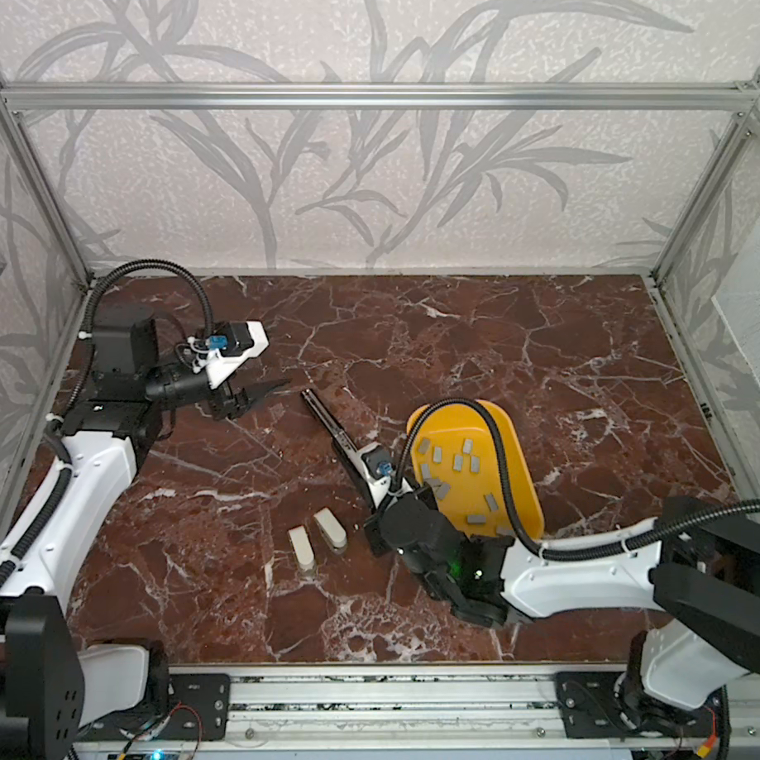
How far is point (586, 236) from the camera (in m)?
1.226
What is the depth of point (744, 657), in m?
0.466
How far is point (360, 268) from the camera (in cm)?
127.0
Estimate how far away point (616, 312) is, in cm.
118.8
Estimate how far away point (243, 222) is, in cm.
118.4
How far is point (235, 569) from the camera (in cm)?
87.0
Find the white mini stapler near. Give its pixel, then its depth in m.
(299, 537), 0.866 m
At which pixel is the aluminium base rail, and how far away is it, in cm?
(269, 709), 76.8 cm
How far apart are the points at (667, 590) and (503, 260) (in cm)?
88.3
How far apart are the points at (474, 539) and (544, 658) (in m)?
0.249
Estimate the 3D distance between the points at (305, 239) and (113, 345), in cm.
65.1
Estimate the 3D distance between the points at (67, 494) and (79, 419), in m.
0.106
